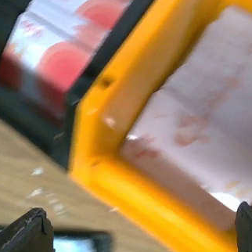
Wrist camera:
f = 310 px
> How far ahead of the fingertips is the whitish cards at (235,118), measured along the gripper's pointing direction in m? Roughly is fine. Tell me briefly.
0.10 m.
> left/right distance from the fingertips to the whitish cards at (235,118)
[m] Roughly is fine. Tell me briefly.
Just about 0.06 m right.
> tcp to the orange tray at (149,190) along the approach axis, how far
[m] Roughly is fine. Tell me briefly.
0.07 m more.
